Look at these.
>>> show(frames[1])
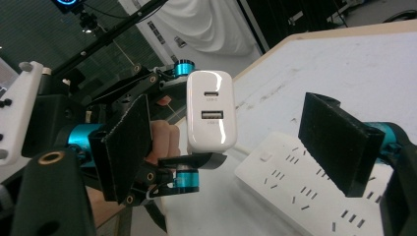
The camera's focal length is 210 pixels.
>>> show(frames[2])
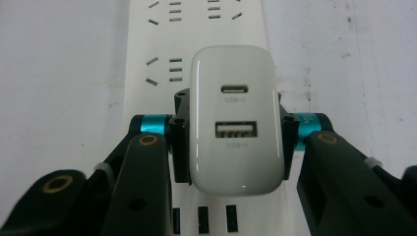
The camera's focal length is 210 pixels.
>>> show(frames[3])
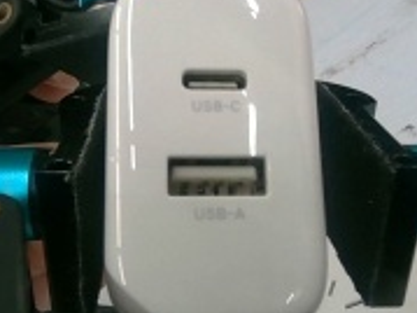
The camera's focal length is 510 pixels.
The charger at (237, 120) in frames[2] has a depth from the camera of 0.08 meters.
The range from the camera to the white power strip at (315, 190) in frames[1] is 0.20 meters.
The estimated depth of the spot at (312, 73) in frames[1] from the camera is 0.43 meters.
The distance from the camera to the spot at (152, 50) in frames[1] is 2.00 meters.
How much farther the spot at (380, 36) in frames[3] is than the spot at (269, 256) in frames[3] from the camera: 0.37 meters.
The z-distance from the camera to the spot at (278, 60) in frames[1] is 0.57 meters.
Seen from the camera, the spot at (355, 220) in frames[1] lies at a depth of 0.17 meters.
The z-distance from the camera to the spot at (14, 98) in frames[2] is 0.16 meters.
